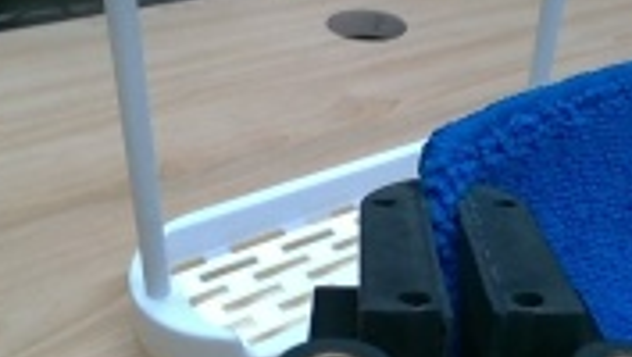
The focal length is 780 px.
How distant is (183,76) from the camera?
1.364ft

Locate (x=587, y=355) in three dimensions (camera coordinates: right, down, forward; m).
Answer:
(0.025, 0.016, 0.070)

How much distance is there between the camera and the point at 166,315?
230mm

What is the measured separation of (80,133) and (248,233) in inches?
4.88

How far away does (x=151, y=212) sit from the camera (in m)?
0.221

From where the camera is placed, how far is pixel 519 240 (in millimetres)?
89

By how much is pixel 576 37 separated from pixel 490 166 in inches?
15.25

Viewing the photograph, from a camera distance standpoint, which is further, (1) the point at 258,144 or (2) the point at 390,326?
(1) the point at 258,144

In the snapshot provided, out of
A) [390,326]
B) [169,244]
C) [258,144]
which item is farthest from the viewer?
[258,144]

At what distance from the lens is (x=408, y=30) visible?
479 mm

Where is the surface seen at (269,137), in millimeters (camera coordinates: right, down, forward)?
(-21, -19, 366)

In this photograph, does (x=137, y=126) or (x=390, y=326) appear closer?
(x=390, y=326)

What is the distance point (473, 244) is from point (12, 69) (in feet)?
1.227

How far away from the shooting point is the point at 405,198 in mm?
108

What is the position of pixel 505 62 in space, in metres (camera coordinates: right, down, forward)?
(0.110, -0.067, 0.445)

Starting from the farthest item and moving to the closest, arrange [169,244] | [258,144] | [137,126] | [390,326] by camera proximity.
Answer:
1. [258,144]
2. [169,244]
3. [137,126]
4. [390,326]

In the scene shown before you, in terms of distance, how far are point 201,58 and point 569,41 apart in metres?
0.224

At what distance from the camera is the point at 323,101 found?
1.300ft

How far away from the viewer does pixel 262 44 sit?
1.479ft

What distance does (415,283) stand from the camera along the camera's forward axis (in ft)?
0.268

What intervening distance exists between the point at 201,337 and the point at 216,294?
33mm
